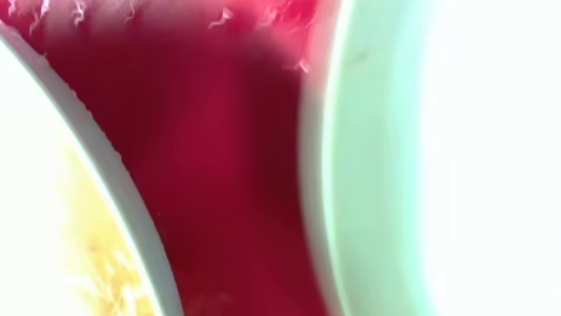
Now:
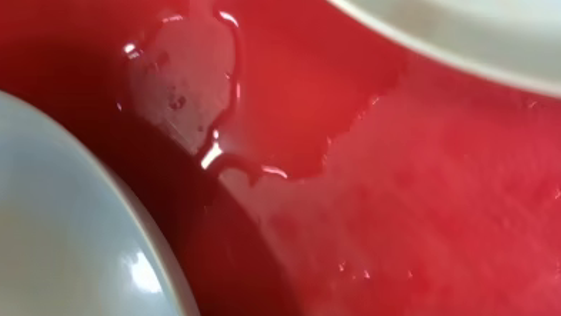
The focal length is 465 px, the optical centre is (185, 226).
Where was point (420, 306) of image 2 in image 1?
out of view
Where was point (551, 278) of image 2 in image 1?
out of view
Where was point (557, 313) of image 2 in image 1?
out of view
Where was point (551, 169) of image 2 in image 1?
out of view
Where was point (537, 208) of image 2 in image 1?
out of view
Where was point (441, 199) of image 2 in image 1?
out of view
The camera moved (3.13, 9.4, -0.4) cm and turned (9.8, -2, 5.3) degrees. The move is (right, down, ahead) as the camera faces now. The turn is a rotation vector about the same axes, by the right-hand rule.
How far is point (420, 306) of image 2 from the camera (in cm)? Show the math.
In image 1: out of view, so can't triangulate
Depth by eye ≈ 9.7 cm
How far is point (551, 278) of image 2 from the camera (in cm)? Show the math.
In image 1: out of view, so can't triangulate
Depth by eye ≈ 8.5 cm
